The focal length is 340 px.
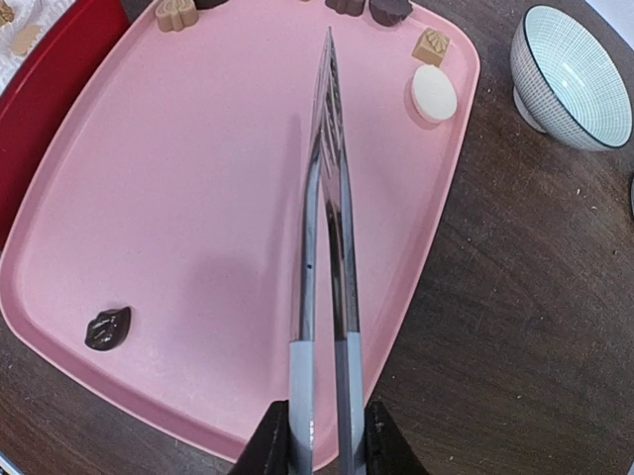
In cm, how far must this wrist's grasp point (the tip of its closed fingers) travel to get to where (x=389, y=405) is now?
9.3

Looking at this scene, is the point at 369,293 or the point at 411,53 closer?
the point at 369,293

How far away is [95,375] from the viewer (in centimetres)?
14.2

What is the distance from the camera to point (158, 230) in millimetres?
162

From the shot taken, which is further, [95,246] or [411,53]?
[411,53]

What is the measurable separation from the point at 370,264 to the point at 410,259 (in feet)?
0.071

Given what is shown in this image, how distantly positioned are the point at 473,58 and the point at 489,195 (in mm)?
98

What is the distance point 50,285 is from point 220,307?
0.105 m

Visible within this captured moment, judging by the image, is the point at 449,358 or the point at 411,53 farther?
the point at 411,53

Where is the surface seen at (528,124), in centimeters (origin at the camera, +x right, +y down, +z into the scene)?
(15.5, -8.3, 21.1)

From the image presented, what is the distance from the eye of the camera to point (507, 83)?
21.4 centimetres

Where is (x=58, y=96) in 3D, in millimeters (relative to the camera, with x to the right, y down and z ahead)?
(-153, -81, 142)

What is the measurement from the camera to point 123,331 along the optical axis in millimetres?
148

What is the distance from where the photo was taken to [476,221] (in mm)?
191

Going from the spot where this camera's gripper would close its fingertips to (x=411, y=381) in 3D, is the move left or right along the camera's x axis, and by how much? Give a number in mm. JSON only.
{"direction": "right", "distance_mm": 48}

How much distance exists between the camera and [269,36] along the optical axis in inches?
7.37

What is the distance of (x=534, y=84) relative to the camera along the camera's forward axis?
0.158 meters

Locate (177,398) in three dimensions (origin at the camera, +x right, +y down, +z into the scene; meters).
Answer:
(-0.075, 0.085, 0.150)

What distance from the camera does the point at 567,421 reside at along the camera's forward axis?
0.182 metres

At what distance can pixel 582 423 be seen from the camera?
184 millimetres

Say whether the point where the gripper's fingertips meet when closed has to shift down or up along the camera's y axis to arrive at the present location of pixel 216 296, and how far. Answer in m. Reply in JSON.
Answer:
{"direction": "up", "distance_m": 0.024}

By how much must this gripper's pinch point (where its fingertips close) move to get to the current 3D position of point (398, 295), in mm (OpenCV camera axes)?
(38, -23, 77)

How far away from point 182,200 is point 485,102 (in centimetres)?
20.8

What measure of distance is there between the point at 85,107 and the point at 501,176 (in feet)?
0.877

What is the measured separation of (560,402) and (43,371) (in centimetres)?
34.7
